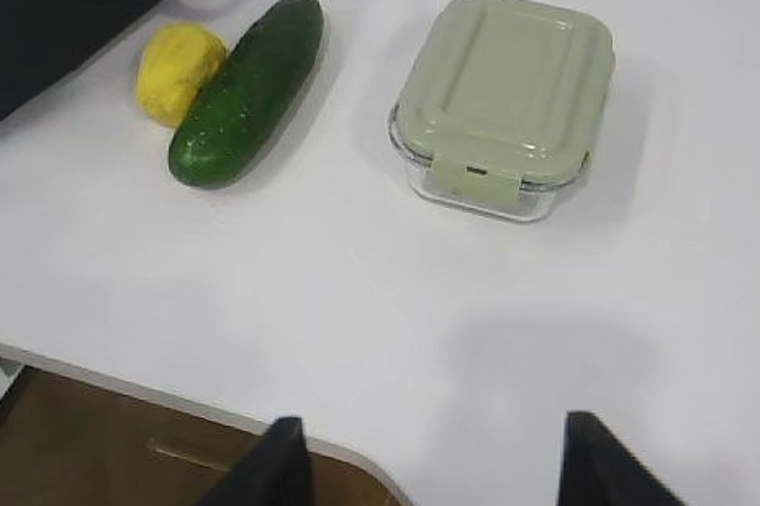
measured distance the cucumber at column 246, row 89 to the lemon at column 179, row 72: 40 mm.
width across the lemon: 37 mm.
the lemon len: 62 mm.
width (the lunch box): 109 mm.
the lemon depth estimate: 456 mm.
